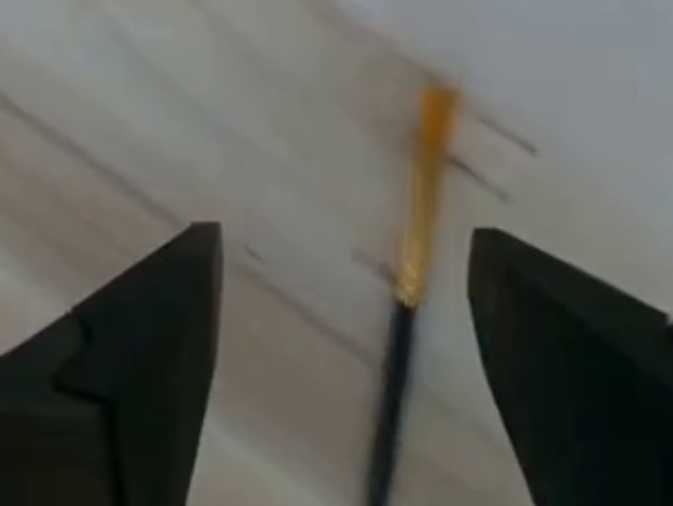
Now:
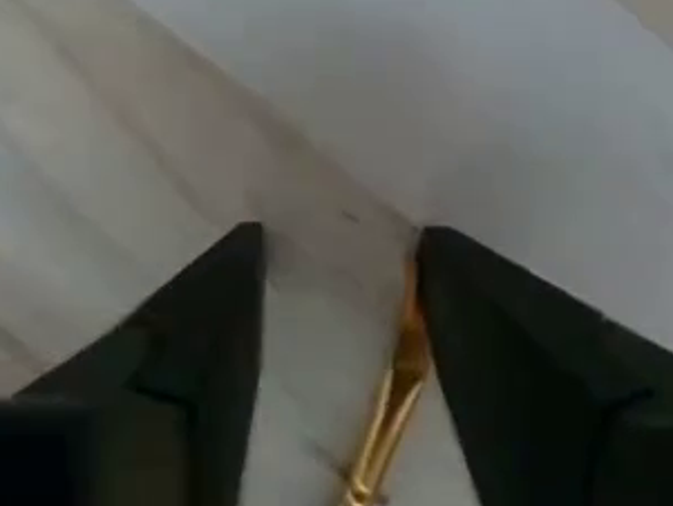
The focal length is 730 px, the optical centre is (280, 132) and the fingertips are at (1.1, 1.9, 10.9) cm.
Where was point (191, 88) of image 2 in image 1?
out of view
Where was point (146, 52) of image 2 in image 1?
out of view
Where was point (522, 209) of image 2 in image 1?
[538, 69]
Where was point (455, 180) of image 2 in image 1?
[480, 38]
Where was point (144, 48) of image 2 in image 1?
out of view
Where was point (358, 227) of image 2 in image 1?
[397, 86]
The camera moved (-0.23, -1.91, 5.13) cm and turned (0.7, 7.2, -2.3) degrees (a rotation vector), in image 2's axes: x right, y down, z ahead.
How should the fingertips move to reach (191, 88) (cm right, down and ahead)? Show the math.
In image 1: out of view, so can't triangulate
Depth ≈ 9.1 cm
Right of the camera = (x - centre x) × depth / focal length = (191 - 280) × 9.1 / 730 = -1.1 cm
Down from the camera = (y - centre y) × depth / focal length = (88 - 132) × 9.1 / 730 = -0.5 cm
Offset = (right, down, depth) - fingertips = (-1.1, -0.5, 9.1) - (1.1, 1.9, 10.9) = (-2.2, -2.4, -1.8) cm
Between the fingers? no
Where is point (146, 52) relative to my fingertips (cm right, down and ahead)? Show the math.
In image 1: out of view, so can't triangulate
Depth ≈ 9.0 cm
Right of the camera = (x - centre x) × depth / focal length = (146 - 280) × 9.0 / 730 = -1.7 cm
Down from the camera = (y - centre y) × depth / focal length = (52 - 132) × 9.0 / 730 = -1.0 cm
Offset = (right, down, depth) - fingertips = (-1.7, -1.0, 9.0) - (1.1, 1.9, 10.9) = (-2.8, -2.9, -1.9) cm
Between the fingers? no
